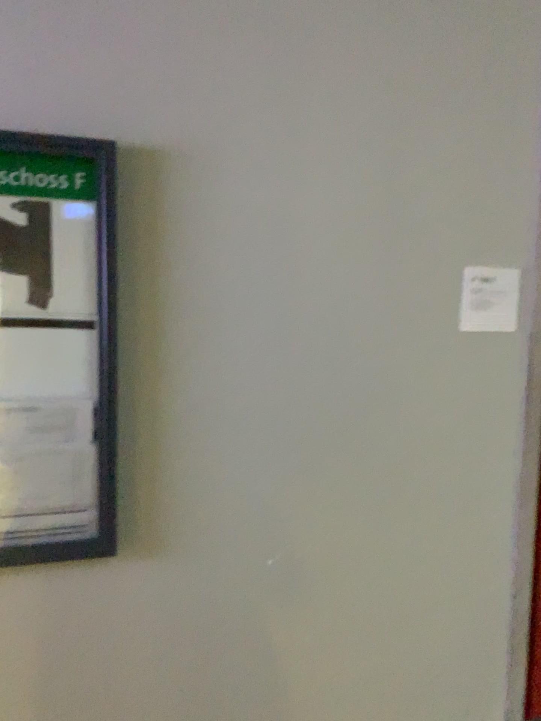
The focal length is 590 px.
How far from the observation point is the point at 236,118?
169cm

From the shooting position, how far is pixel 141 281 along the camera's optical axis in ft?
5.45

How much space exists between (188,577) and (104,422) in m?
0.54

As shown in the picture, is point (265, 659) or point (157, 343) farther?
point (265, 659)

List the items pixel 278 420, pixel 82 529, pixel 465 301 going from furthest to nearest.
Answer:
pixel 465 301 > pixel 278 420 > pixel 82 529

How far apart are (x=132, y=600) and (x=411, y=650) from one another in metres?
0.98

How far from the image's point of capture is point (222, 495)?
178cm

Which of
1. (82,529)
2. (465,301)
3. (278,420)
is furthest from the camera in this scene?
(465,301)

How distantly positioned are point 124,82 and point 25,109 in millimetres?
270

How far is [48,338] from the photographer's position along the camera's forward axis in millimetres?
1601

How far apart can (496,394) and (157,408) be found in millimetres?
1154

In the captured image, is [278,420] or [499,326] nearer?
[278,420]

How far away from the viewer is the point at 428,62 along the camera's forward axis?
1.84 meters

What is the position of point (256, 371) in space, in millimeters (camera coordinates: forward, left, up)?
(1778, 39, -58)

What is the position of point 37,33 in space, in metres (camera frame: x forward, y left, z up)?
(1.53, 0.60, 0.83)

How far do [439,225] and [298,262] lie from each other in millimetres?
500

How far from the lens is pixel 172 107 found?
1640 mm

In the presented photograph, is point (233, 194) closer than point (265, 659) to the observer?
Yes

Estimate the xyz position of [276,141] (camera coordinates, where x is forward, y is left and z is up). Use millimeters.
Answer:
(1731, -20, 623)

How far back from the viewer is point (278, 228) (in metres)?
1.76

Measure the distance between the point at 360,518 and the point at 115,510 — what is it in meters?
0.78

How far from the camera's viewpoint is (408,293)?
1901 millimetres

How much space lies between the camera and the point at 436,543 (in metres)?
2.01
